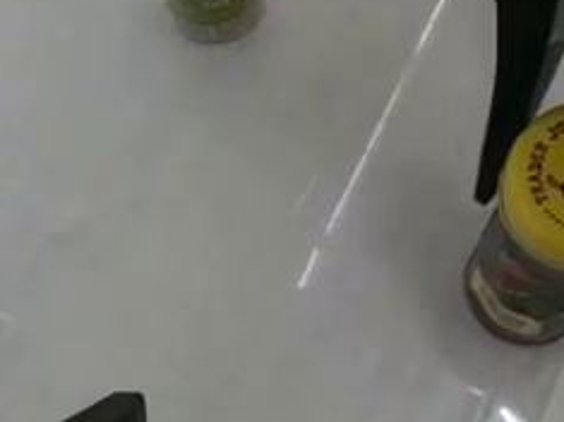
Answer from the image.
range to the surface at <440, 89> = 0.350m
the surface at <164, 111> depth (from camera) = 0.359m
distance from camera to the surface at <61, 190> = 0.350m
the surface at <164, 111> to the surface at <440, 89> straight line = 0.124m
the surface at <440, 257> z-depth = 0.321m
